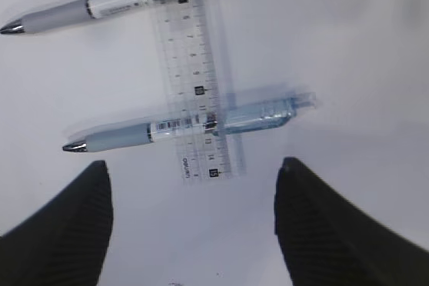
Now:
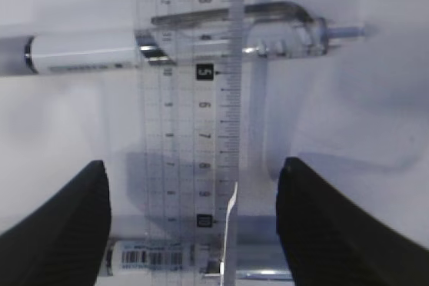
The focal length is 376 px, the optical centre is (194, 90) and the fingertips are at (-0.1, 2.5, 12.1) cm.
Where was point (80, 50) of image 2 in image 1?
out of view
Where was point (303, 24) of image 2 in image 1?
out of view
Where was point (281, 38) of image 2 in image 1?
out of view
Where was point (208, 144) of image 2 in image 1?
[192, 41]
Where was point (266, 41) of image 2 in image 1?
out of view
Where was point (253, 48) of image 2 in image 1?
out of view
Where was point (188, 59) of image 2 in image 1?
out of view
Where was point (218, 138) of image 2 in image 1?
[197, 36]
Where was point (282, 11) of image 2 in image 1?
out of view
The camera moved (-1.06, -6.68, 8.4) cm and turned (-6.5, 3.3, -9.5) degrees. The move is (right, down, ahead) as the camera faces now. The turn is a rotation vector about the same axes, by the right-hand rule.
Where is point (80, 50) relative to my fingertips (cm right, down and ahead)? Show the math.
Same point in image 1: out of view, so can't triangulate
Depth by eye ≈ 10.8 cm
Right of the camera = (x − centre x) × depth / focal length = (80 − 194) × 10.8 / 376 = -3.3 cm
Down from the camera = (y − centre y) × depth / focal length = (50 − 90) × 10.8 / 376 = -1.1 cm
From the fingertips = (right, down, depth) − fingertips = (-3.3, -1.1, 10.8) − (-0.1, 2.5, 12.1) = (-3.2, -3.6, -1.3) cm
Would closing now pinch that exact spot? no
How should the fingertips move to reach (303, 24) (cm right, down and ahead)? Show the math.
Same point in image 1: out of view, so can't triangulate
Depth by eye ≈ 10.3 cm
Right of the camera = (x − centre x) × depth / focal length = (303 − 194) × 10.3 / 376 = 3.0 cm
Down from the camera = (y − centre y) × depth / focal length = (24 − 90) × 10.3 / 376 = -1.8 cm
From the fingertips = (right, down, depth) − fingertips = (3.0, -1.8, 10.3) − (-0.1, 2.5, 12.1) = (3.1, -4.3, -1.8) cm
Would closing now pinch that exact spot? no
